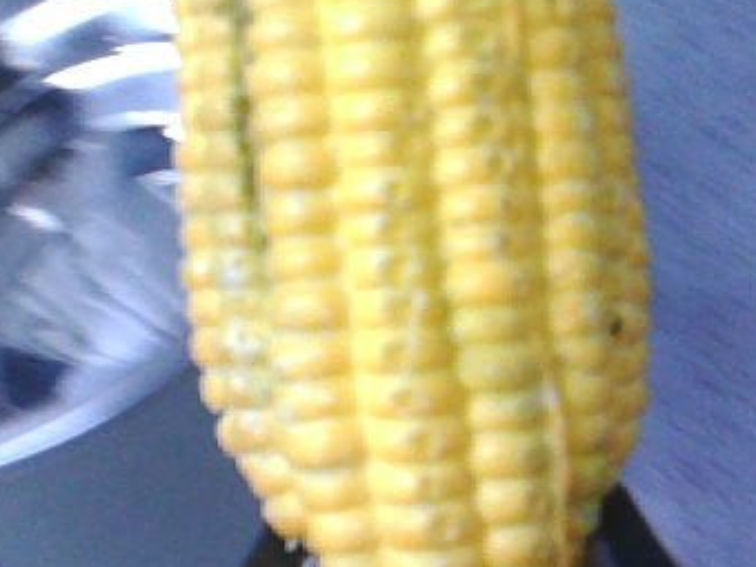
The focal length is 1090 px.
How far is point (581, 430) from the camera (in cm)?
8.7
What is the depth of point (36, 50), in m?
0.40
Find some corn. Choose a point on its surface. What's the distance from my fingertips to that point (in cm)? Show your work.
Where the fingertips would meet: pixel (426, 563), depth ~ 11.7 cm
Corn: pixel (419, 256), depth ~ 8.4 cm
Ahead = object depth - fingertip depth = 8.4 - 11.7 = -3.3 cm
Right of the fingertips ~ -0.1 cm
Down from the fingertips ~ -3.3 cm
Straight-line distance = sqrt(ahead**2 + right**2 + down**2) = sqrt((-3.3)**2 + (-0.1)**2 + (-3.3)**2) = 4.7 cm
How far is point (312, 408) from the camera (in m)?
0.09
